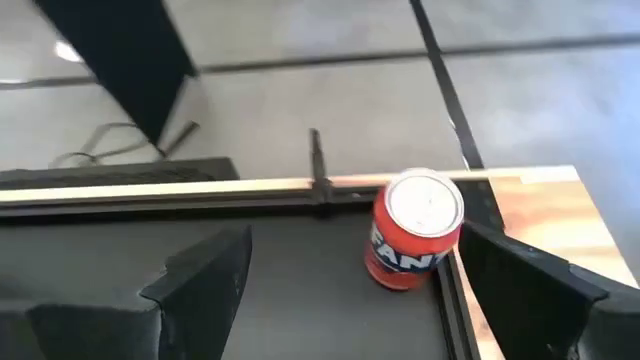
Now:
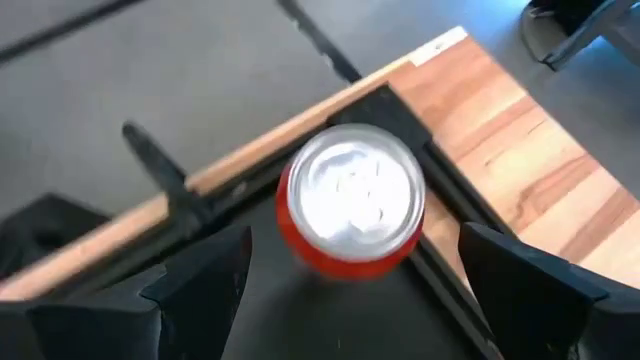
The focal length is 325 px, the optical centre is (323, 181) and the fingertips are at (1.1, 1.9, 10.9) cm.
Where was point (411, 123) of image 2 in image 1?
[491, 212]
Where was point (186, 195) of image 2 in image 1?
[322, 183]
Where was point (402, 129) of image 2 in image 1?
[483, 213]
